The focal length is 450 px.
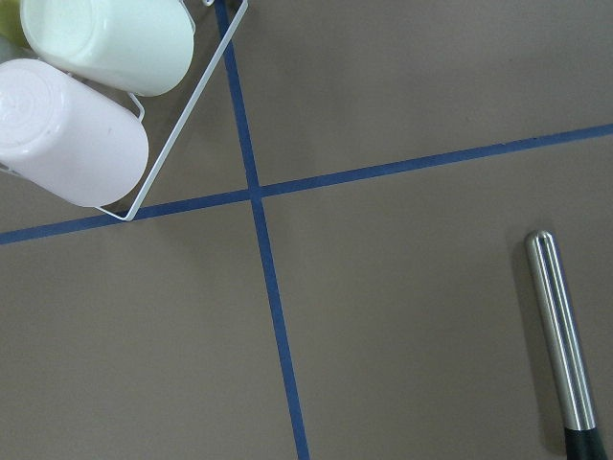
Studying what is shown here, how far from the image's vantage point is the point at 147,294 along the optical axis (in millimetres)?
389

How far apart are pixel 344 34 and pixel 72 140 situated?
0.269 metres

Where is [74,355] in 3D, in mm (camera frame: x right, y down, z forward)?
(-200, 105, 383)

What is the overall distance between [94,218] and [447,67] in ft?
1.143

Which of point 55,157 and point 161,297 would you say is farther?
point 161,297

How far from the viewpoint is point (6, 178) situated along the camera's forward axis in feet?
1.272

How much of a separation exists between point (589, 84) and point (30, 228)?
0.529 meters

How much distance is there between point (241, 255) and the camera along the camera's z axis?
0.396 meters

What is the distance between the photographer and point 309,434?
1.283ft

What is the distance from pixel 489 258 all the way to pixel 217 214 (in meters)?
0.250

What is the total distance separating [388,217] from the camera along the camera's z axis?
40.5cm

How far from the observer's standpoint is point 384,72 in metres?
0.412

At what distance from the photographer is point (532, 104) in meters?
0.418

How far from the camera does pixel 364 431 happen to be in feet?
1.292

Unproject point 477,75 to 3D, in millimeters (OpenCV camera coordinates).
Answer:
(159, -147, 416)

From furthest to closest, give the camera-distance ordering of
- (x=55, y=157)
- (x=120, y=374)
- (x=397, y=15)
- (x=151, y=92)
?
(x=397, y=15), (x=120, y=374), (x=151, y=92), (x=55, y=157)

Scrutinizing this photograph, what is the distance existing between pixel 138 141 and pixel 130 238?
0.122 meters

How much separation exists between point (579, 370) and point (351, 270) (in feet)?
0.715

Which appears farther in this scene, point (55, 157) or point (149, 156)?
point (149, 156)

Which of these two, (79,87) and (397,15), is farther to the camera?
(397,15)

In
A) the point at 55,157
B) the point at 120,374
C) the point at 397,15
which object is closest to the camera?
the point at 55,157

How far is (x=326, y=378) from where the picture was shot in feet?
1.294

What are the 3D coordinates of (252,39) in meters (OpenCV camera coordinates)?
(-0.050, -0.176, 0.406)
